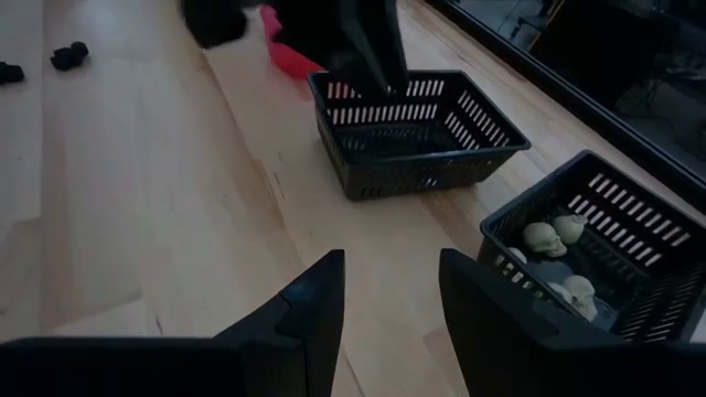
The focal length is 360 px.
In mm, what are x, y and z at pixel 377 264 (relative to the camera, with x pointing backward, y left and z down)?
(-244, -14, 44)

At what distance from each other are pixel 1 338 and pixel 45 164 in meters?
0.125

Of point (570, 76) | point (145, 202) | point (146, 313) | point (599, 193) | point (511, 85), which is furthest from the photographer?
point (570, 76)

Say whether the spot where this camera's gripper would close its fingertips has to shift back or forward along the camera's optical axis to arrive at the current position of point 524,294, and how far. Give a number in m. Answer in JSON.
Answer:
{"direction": "back", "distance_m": 0.035}

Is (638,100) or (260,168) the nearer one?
(260,168)

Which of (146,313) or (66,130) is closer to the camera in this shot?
(146,313)

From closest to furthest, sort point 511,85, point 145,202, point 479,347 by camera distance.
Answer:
point 479,347, point 145,202, point 511,85

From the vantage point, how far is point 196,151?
282 mm

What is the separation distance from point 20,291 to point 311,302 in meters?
0.212

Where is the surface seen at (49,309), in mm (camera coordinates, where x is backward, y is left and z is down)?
(-188, 163, 58)

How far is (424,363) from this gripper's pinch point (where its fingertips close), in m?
0.125

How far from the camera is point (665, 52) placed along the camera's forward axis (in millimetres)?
1941

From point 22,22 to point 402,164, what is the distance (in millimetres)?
407

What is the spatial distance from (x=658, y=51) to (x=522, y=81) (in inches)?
81.94

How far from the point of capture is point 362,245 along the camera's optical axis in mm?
252

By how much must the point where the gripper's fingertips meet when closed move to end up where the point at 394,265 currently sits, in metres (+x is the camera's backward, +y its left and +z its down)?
(-0.137, -0.015, 0.026)

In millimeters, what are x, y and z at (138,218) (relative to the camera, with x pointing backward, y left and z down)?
(-233, 143, 13)

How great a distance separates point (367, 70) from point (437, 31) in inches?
14.81

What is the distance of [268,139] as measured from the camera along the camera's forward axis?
0.307m

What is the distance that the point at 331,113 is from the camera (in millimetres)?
316

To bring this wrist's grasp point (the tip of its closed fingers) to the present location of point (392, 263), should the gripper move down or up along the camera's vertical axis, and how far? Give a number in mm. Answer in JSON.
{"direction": "down", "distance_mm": 25}

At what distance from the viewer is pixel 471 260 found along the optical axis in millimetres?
96

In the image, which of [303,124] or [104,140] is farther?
[303,124]

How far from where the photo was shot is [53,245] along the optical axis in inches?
8.30

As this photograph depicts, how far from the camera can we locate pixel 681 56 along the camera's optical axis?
1995 millimetres

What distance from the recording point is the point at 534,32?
2235mm
